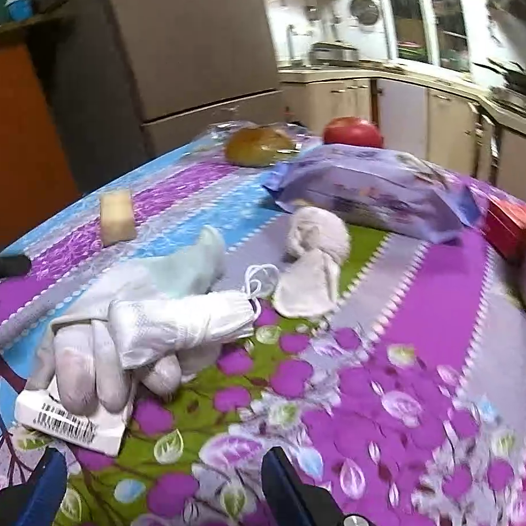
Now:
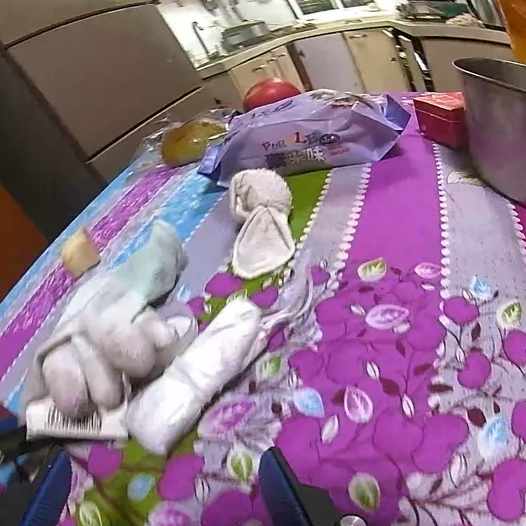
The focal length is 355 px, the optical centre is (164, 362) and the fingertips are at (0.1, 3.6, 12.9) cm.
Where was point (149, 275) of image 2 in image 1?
[186, 281]
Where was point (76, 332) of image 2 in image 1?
[98, 318]
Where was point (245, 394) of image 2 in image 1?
[254, 433]
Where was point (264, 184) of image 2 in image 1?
[330, 230]
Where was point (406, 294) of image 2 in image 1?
[424, 390]
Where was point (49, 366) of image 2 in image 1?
[63, 345]
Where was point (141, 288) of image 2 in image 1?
[175, 292]
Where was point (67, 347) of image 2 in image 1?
[86, 329]
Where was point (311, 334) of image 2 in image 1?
[329, 396]
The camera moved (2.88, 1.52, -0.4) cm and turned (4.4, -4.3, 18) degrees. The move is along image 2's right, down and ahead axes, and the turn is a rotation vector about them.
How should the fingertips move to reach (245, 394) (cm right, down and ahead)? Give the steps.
In image 1: (254, 433)
Lens distortion: small
Without the rotation = (254, 433) rotated by (-4.4, 4.3, -18) degrees = (307, 426)
Shift in x = 307 - 245 = 62 px
Pixels from centre = 307 - 164 = 143 px
Depth = (focal length * move right - pixels from centre * move ahead) / shift = (355 * 2.88 - 143 * (-0.4)) / 62 = (1022.4 - (-57.2)) / 62 = 1079.6 / 62 = 17.4 cm
Right of the camera = (x - centre x) * depth / focal length = (245 - 164) * 17.4 / 355 = 4.0 cm
Down from the camera = (y - centre y) * depth / focal length = (394 - 362) * 17.4 / 355 = 1.6 cm
From the fingertips = (right, down, depth) - fingertips = (4.0, 1.6, 17.4) - (0.1, 3.6, 12.9) = (3.9, -2.0, 4.5) cm
Is that point where the fingertips would close? no
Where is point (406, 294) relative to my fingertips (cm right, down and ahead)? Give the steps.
In image 1: (424, 390)
Lens distortion: too large to triangulate
Depth: about 14.9 cm
Right of the camera: about 12.5 cm
Down from the camera: about -3.5 cm
From the fingertips = (right, down, depth) - fingertips = (12.5, -3.5, 14.9) - (0.1, 3.6, 12.9) = (12.4, -7.1, 2.0) cm
Is that point where the fingertips would close? no
